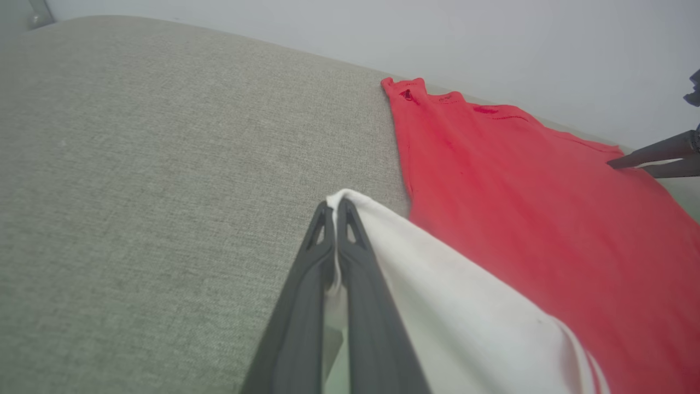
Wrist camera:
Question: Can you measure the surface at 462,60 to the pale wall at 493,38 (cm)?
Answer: 5.8 centimetres

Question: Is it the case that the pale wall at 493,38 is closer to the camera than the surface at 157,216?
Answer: No

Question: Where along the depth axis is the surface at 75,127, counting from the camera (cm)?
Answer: 16.5 centimetres

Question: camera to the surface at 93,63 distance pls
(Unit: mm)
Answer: 217 millimetres

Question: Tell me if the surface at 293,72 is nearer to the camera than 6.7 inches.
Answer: No

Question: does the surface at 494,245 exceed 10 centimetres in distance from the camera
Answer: Yes

